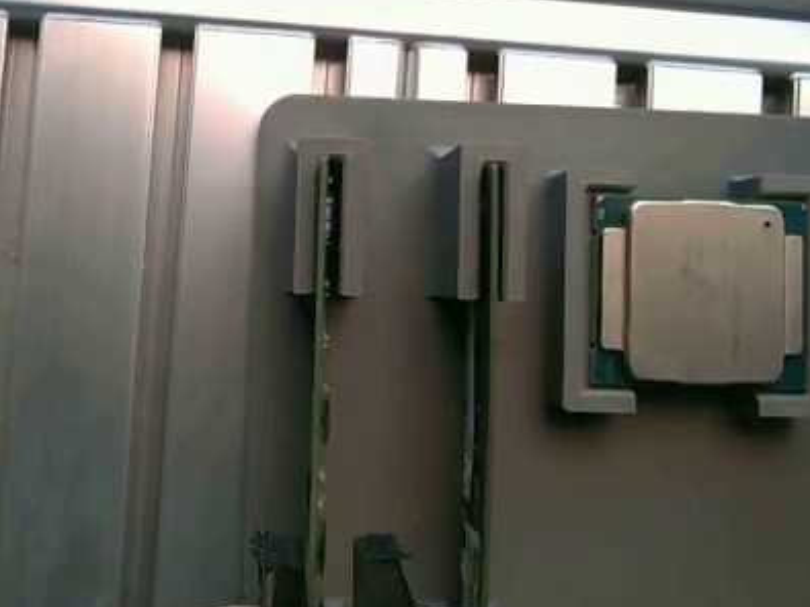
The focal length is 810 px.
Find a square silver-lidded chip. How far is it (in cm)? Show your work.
Pixel: (706, 288)
Edges: (706, 201), (706, 382)
Apparent size = 382 - 201 = 181 px
Real size ≈ 4.2 cm
Distance from the camera = focal length * real size / apparent size = 810 * 4.2 / 181 = 18.8 cm
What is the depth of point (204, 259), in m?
0.205
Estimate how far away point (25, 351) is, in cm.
20.3
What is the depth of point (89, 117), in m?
0.208
